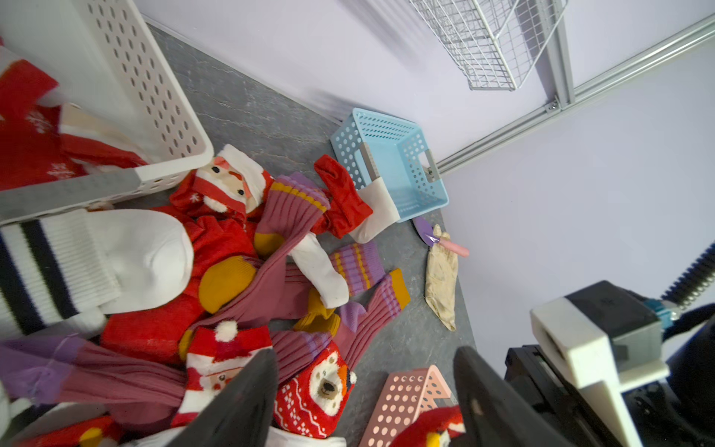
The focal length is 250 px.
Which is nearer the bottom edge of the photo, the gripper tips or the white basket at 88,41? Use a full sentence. The gripper tips are nearer the bottom of the photo than the white basket at 88,41.
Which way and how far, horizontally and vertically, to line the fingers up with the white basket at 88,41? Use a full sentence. Aiming the tool tip at the white basket at 88,41 without moving forward requires 278 mm left and 125 mm up.
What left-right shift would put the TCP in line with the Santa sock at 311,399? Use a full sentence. The arm's lateral step to align the jaws with the Santa sock at 311,399 is 53 mm left.
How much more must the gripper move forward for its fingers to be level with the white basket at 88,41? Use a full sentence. In the pointing direction, the distance still to close between the jaws and the white basket at 88,41 is 244 mm.
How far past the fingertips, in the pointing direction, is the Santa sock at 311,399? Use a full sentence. Projected onto the approach axis, the distance from the fingertips to the Santa sock at 311,399 comes to 99 mm.
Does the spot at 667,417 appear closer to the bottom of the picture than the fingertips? Yes.
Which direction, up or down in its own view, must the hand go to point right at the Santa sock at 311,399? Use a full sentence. In the wrist camera image, pointing straight at the Santa sock at 311,399 requires the gripper to move down.
